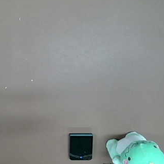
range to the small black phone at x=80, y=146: 61.0cm.
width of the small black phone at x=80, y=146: 7.3cm.
